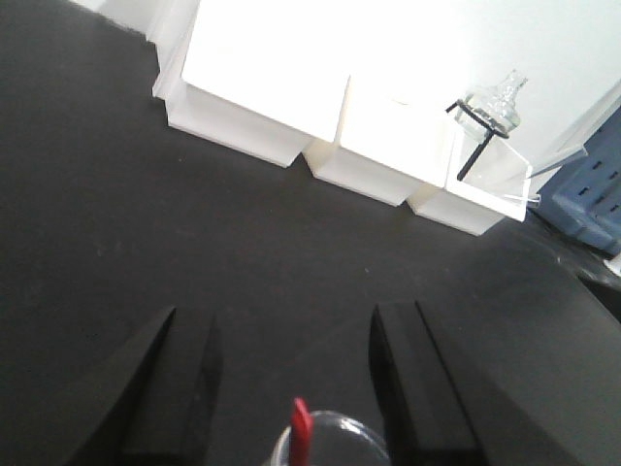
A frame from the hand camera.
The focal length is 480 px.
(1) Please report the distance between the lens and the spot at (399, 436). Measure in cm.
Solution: That's 8.4 centimeters.
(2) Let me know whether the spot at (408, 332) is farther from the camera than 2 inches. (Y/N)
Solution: Y
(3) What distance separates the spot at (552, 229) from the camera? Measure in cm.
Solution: The camera is 91.6 centimeters from the spot at (552, 229).
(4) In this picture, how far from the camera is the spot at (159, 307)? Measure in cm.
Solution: Around 26.8 centimeters.
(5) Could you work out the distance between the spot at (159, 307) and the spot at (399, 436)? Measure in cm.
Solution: That's roughly 20.8 centimeters.
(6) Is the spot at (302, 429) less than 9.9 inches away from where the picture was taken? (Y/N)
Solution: Y
